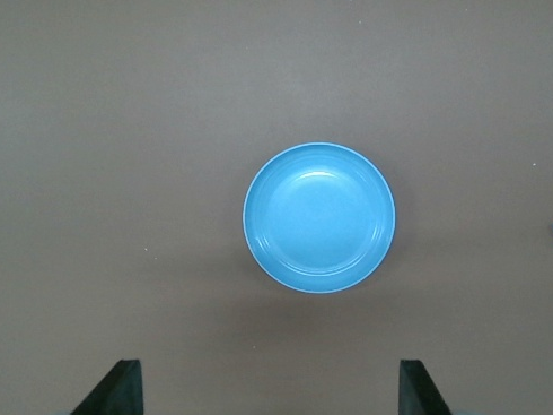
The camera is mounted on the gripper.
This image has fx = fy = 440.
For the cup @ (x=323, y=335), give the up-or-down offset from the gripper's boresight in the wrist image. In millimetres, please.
no cup in view

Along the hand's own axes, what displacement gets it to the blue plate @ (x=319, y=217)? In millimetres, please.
right: 37 / up: 7 / forward: 420

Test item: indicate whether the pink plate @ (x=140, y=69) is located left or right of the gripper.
no pink plate visible

